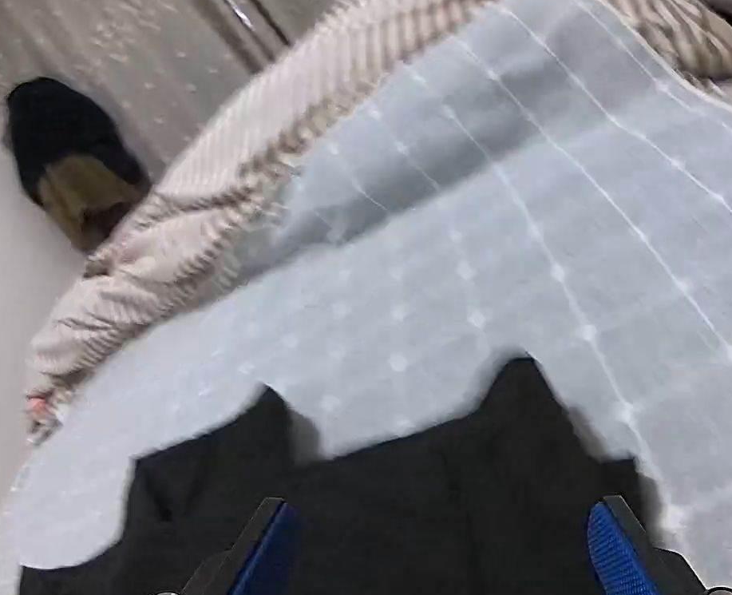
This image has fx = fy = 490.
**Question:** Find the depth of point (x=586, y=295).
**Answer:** 32.9 centimetres

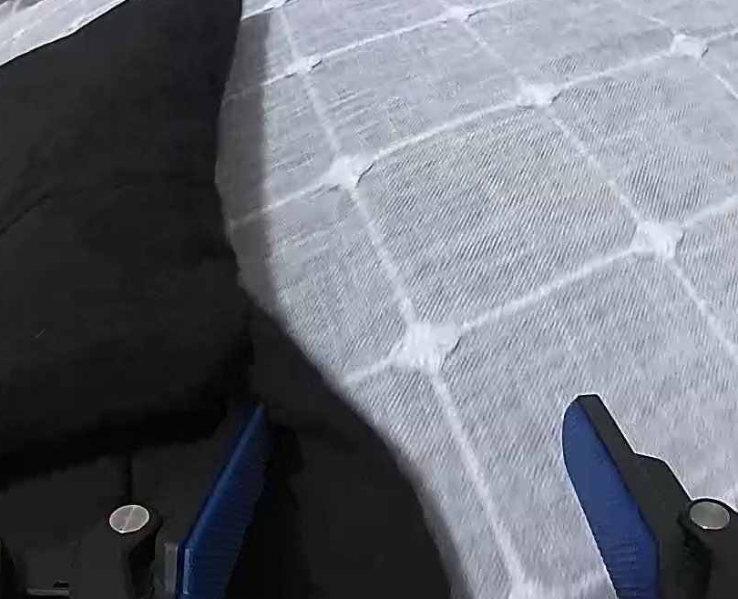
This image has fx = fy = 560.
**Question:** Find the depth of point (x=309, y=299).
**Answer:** 16.1 centimetres

